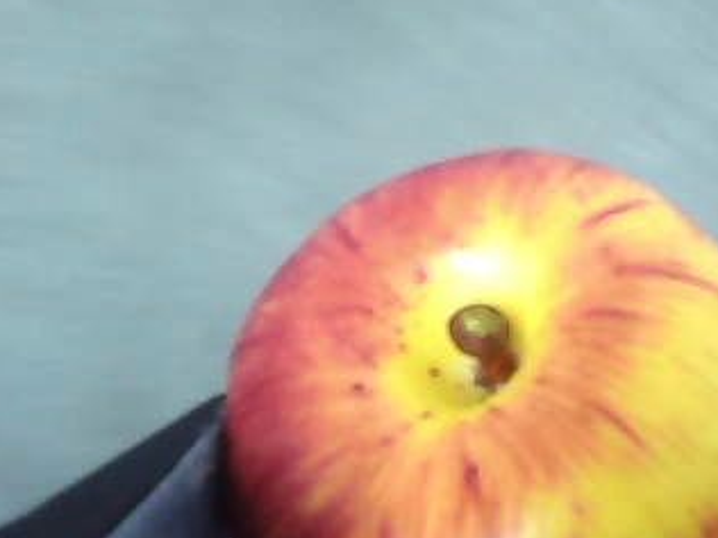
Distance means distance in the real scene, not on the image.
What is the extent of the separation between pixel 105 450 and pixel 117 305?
0.057 metres

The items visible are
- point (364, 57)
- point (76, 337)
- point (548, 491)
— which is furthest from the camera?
point (364, 57)

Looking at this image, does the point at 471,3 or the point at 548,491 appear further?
the point at 471,3

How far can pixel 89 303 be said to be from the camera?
42.7cm

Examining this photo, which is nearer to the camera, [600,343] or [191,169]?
[600,343]

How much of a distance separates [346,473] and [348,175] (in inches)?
13.20

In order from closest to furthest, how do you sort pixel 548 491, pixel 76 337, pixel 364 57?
pixel 548 491, pixel 76 337, pixel 364 57

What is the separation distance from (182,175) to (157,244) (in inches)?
1.23

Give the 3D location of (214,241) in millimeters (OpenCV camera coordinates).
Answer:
(-58, -11, 432)

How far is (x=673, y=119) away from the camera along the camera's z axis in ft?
1.419

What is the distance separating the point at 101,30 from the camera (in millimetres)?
473

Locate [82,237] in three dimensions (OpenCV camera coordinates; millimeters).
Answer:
(-110, -13, 438)

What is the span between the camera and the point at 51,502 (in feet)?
0.341

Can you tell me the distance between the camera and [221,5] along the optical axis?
47.3 centimetres

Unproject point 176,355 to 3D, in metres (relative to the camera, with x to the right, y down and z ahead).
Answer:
(-0.070, 0.033, 0.417)

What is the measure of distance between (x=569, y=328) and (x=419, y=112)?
345mm

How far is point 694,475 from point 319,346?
4.3cm

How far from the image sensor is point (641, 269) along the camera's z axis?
0.369 ft

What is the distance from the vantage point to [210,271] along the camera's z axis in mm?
428

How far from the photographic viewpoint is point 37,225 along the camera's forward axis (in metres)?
0.441

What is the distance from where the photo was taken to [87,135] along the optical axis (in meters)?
0.455

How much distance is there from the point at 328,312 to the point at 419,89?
341 mm

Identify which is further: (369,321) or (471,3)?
(471,3)
